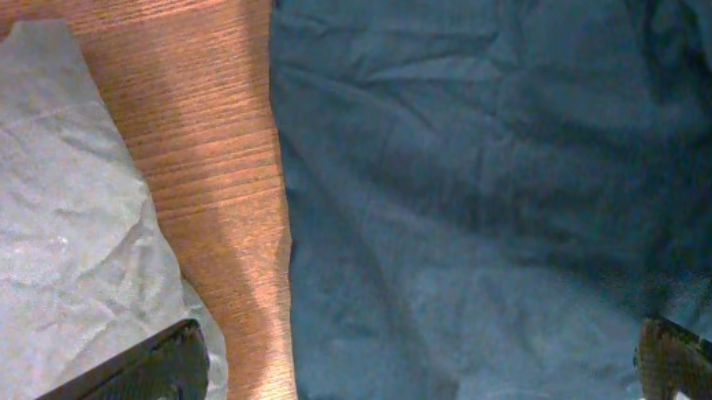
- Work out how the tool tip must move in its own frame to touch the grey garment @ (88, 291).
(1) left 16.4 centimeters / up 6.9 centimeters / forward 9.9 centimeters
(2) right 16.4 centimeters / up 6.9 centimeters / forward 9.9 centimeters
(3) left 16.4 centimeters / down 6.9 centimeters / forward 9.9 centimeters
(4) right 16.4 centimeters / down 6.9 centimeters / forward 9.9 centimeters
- 3
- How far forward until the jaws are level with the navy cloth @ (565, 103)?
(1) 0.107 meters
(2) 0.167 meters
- 2
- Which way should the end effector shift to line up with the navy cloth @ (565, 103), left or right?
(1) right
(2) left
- 1
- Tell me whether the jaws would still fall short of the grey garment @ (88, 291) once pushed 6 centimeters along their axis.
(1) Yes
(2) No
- 1
